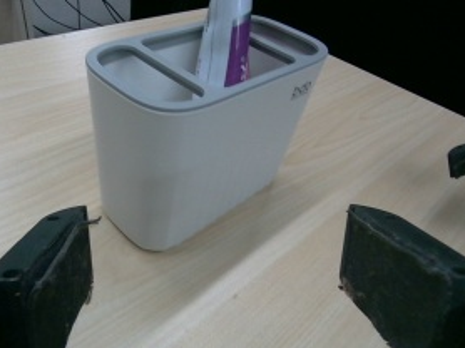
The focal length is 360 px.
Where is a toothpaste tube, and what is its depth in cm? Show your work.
Location: (221, 62)
Edge pixels: (201, 41), (247, 44)
Span in the image = √((247 − 201)² + (44 − 41)²) = 46 px
Actual span ≈ 2.9 cm
Depth = focal length × actual span ÷ span in the image = 360 × 2.9 ÷ 46 = 22.7 cm
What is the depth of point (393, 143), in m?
0.381
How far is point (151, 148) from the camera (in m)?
0.175
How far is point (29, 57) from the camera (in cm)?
41.9
